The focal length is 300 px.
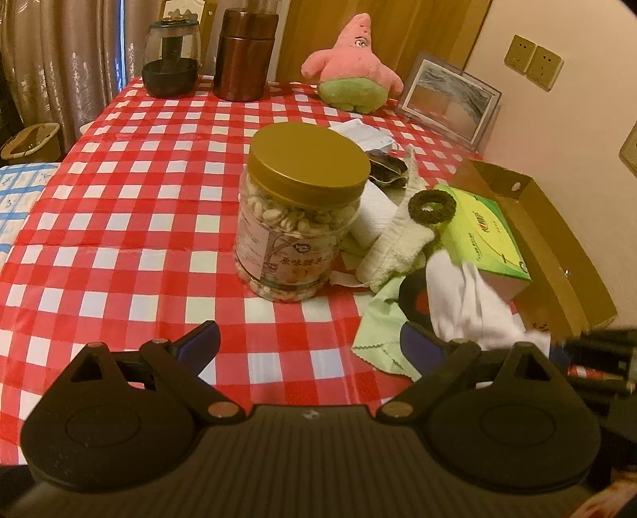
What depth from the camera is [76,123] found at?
4.199ft

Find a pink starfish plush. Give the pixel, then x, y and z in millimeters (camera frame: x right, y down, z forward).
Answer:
[354,75], at (89, -358, 522)

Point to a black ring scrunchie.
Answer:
[432,206]

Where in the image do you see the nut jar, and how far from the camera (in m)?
[302,222], 0.211 m

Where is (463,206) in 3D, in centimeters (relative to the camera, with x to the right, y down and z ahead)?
(17.1, -5.2, 30.0)

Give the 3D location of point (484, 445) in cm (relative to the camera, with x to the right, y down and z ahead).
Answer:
(3.4, 3.7, 4.1)

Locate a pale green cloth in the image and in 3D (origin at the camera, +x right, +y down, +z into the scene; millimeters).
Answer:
[378, 330], at (63, 72, 267)

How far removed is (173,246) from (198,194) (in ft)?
0.287

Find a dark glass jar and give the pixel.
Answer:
(171,59)

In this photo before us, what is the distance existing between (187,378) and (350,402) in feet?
0.640

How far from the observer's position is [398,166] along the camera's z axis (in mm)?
314

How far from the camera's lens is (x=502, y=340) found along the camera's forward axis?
0.162m

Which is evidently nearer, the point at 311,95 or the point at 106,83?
the point at 311,95

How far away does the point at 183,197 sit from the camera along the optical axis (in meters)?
0.340

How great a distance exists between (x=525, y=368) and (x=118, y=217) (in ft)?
1.242

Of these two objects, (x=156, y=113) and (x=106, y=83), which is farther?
(x=106, y=83)

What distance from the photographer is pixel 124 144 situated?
0.382m

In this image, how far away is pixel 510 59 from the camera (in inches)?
18.76

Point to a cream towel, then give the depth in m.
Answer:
(401,238), 0.288 m

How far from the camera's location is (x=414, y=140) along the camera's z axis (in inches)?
22.80

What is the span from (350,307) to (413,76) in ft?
1.940

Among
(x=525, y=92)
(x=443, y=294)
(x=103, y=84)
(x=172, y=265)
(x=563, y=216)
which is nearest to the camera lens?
(x=443, y=294)

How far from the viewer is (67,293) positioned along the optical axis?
223 mm
